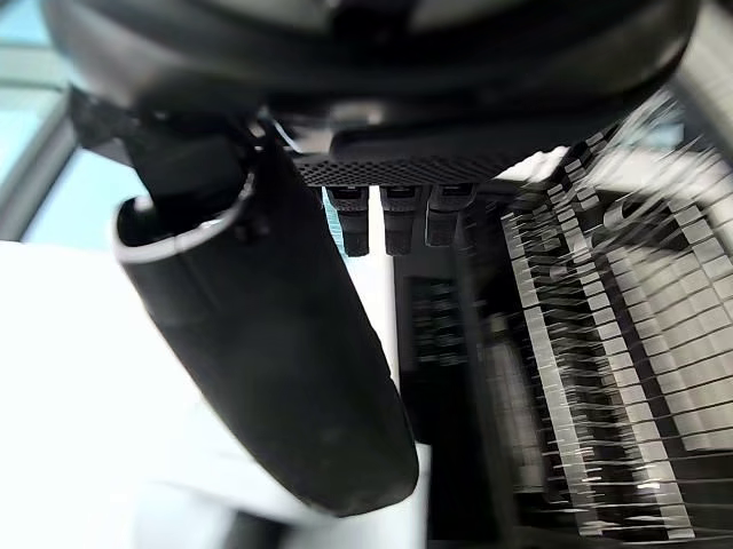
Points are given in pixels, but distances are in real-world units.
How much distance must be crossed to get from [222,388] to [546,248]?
51.4cm

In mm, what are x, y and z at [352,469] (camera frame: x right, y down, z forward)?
(-5, 44, 80)

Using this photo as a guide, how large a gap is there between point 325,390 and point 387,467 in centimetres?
3.1

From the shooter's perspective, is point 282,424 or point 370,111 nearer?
point 370,111

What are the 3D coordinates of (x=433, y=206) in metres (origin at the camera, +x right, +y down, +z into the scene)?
(0.027, -0.033, 0.153)

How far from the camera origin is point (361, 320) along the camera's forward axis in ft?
0.231

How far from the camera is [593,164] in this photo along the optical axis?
48.8 centimetres

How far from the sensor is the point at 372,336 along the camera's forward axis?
0.076 metres

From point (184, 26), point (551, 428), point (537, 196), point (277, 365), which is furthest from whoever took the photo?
point (537, 196)

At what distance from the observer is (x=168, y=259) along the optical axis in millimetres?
48

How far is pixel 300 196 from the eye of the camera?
0.186ft

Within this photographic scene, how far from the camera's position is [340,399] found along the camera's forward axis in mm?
69

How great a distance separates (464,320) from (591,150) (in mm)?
316

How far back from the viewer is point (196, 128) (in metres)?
0.048

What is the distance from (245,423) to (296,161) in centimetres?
5.1

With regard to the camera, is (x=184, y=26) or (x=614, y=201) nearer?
(x=184, y=26)

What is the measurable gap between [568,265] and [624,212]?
0.409ft

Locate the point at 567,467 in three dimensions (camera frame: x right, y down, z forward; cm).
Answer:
(20.4, 19.4, 35.9)

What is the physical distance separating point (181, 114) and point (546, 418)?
43.8 centimetres

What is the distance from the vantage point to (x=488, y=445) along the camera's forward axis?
1.109 feet

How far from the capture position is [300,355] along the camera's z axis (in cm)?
6.1

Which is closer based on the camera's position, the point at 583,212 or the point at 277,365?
the point at 277,365

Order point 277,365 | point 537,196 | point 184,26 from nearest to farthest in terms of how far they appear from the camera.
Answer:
point 184,26, point 277,365, point 537,196
